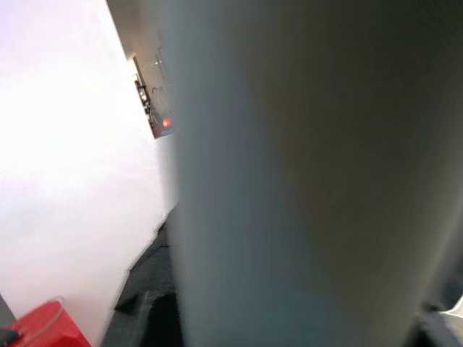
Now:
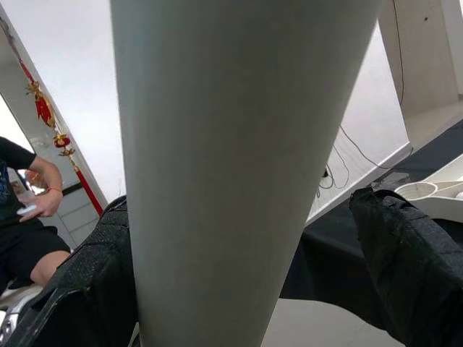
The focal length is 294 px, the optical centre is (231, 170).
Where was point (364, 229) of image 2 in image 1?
on the gripper
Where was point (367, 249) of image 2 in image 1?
on the gripper
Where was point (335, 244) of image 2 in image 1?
out of view
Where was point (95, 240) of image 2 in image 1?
on the gripper
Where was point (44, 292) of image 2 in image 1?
on the gripper
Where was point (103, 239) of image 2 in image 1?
on the gripper
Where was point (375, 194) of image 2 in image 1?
on the gripper
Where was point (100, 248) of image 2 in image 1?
on the gripper
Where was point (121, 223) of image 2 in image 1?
on the gripper
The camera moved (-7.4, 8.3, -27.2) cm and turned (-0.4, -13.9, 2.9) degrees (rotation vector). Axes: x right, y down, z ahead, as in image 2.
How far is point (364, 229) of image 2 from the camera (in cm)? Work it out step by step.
Same point in image 1: it moves with the camera, so can't triangulate
Depth by eye ≈ 8.8 cm
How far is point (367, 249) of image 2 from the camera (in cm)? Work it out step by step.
Same point in image 1: it moves with the camera, so can't triangulate
Depth by eye ≈ 8.6 cm
